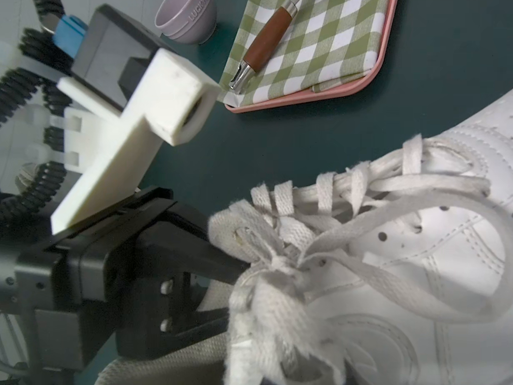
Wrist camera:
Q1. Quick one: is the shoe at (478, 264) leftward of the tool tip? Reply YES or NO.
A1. NO

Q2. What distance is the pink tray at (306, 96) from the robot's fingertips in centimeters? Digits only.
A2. 26.5

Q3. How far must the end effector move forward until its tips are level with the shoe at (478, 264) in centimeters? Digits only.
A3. 3.5

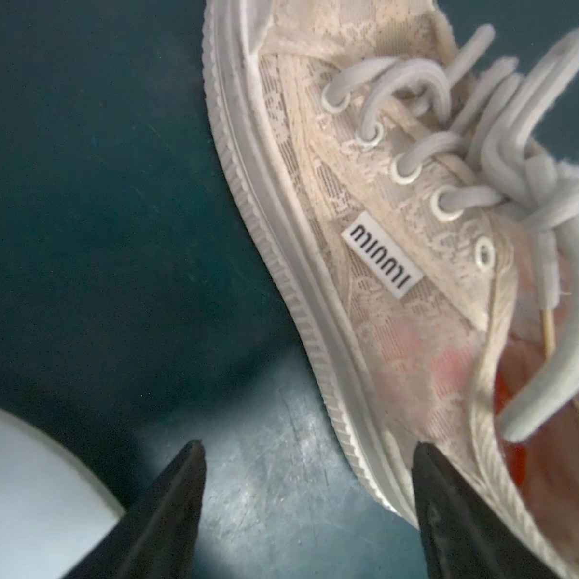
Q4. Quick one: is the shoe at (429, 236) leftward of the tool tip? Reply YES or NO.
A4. NO

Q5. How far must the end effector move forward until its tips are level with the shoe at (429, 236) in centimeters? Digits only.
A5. 4.2

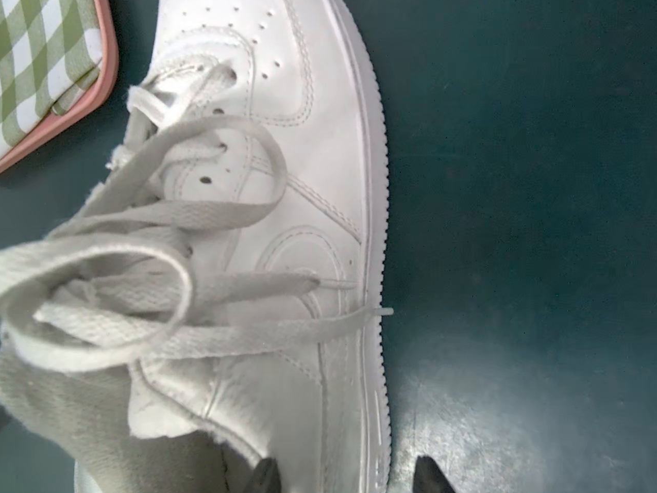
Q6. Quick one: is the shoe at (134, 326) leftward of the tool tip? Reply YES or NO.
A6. YES

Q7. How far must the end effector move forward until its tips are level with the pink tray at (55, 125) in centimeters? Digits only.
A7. 20.6

